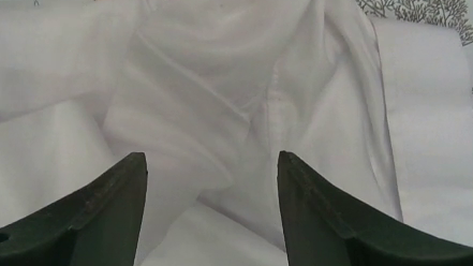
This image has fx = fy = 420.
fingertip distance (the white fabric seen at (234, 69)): 65 millimeters.
